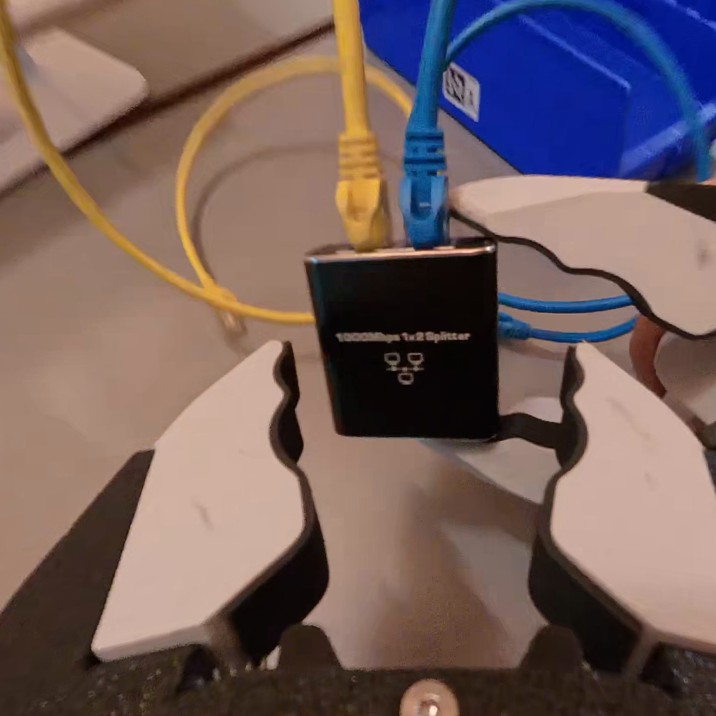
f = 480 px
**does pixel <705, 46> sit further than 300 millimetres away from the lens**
Yes

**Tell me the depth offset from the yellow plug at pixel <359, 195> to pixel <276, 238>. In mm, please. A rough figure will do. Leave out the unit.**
220

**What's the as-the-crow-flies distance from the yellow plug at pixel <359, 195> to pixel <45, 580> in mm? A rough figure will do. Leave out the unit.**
98

